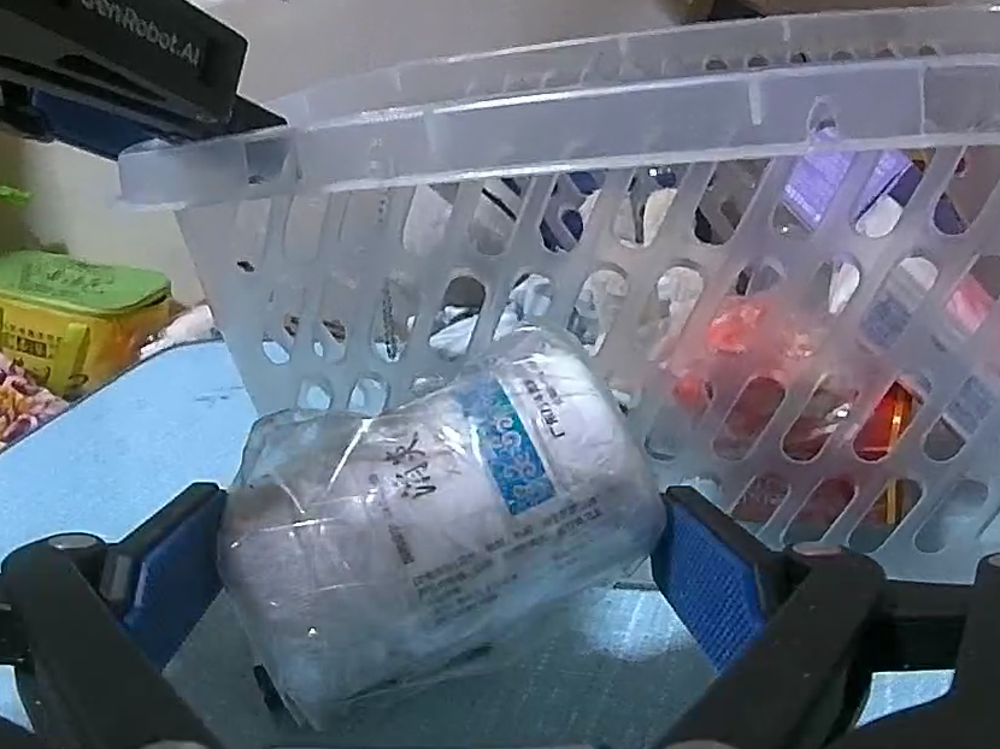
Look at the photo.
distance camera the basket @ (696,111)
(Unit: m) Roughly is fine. 0.15 meters
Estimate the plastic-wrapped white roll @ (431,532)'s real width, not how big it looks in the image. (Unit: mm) 38 millimeters
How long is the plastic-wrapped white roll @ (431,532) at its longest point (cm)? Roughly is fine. 6 centimeters
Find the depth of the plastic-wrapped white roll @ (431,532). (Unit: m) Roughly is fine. 0.12 meters
